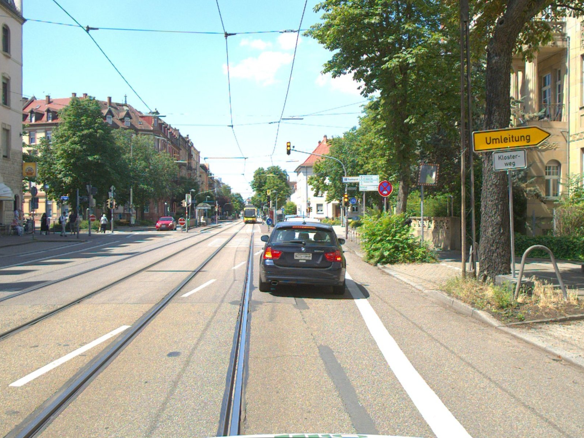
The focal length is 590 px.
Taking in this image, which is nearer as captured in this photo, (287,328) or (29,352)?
(29,352)

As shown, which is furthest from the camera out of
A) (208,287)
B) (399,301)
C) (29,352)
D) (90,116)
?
(90,116)

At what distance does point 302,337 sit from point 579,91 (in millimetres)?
24230

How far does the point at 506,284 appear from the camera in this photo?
33.2ft

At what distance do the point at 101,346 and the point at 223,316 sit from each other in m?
2.54

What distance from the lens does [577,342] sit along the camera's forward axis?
7.84 meters

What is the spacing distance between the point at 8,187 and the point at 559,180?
35278mm

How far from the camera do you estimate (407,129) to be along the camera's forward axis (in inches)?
846

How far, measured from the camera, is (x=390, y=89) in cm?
2057

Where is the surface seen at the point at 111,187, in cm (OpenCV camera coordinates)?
(-1940, -327, 6341)

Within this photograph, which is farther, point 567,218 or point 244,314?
point 567,218

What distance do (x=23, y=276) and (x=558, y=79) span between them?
25.7 m

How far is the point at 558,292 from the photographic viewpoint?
36.5 feet

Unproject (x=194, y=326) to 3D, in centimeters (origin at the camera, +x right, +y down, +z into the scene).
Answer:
(-137, 143, 824)

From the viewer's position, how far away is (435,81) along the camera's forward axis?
63.3 feet

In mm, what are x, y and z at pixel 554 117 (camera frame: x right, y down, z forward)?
(12973, -4786, 29187)

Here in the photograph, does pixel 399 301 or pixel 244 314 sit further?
pixel 399 301

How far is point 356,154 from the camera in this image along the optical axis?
196 feet

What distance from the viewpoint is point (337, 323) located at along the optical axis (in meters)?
8.77

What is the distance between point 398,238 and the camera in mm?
20270

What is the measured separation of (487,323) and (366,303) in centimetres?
225

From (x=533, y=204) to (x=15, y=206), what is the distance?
1388 inches

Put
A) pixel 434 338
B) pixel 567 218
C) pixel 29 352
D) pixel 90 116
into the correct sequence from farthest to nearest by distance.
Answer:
1. pixel 90 116
2. pixel 567 218
3. pixel 434 338
4. pixel 29 352
